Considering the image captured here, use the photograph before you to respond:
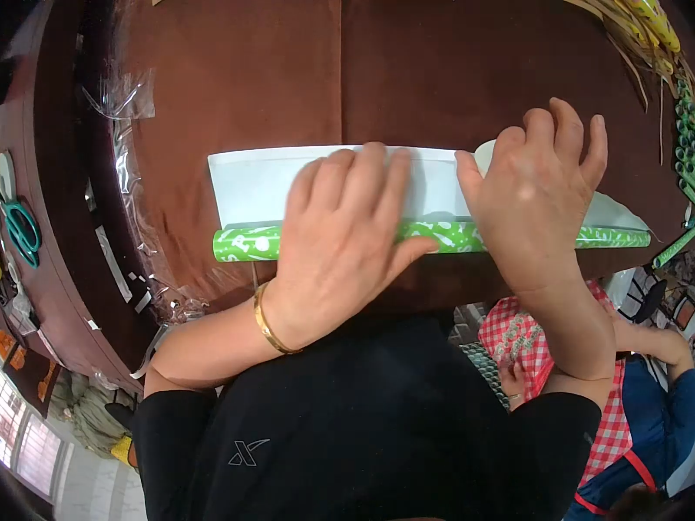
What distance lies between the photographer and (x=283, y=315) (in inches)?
7.05

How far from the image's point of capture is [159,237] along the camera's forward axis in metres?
0.22

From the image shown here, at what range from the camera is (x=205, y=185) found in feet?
0.67

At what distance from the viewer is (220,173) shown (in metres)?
0.20

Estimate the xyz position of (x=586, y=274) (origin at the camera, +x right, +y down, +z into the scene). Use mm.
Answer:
(361, 21, 280)

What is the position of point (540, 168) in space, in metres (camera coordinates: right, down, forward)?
(0.117, -0.056, 0.124)

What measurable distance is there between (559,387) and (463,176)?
24.1cm

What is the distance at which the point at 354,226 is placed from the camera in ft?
0.54

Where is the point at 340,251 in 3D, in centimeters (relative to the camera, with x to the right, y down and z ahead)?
(-0.5, -0.6, 16.4)

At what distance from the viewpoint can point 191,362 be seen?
20.2 cm

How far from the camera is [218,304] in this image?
10.61 inches

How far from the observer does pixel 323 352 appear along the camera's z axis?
10.32 inches

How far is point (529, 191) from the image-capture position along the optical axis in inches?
5.10
